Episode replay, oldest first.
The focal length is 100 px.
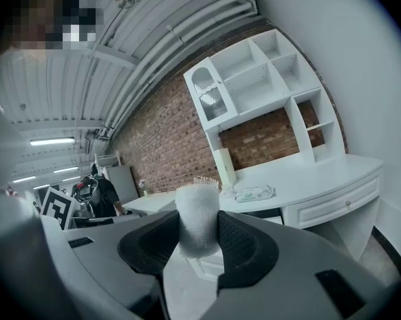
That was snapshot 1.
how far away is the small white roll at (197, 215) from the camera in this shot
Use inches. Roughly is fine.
The small white roll at (197, 215) sits about 3 inches away.
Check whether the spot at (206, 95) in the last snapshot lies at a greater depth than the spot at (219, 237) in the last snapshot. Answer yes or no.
yes
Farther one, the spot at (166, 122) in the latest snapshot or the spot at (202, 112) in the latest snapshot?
The spot at (166, 122) in the latest snapshot is farther.
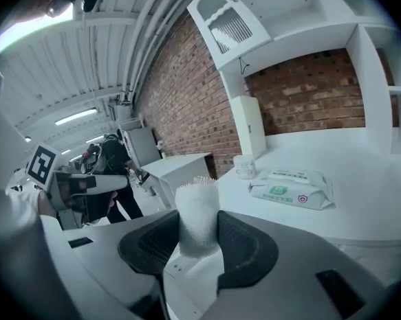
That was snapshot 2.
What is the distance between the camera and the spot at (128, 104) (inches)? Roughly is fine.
I'd estimate 94 inches.
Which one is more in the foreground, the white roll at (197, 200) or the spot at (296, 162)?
The nearer one is the white roll at (197, 200).
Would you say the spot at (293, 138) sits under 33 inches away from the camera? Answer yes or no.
yes
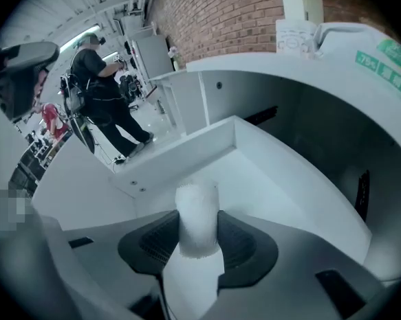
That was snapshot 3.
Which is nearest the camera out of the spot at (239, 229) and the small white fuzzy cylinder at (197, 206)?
Closer: the spot at (239, 229)
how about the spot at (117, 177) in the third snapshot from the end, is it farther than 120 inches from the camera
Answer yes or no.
no
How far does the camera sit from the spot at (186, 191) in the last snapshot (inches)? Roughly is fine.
It's about 4 inches away.
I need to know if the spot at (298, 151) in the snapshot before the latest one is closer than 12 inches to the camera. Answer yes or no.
no
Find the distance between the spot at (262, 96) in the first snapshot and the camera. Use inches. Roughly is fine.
Maybe 31 inches.
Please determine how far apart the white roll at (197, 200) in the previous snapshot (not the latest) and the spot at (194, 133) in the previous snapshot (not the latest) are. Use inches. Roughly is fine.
~48 inches
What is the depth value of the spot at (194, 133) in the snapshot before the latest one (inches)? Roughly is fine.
Depth: 49 inches.
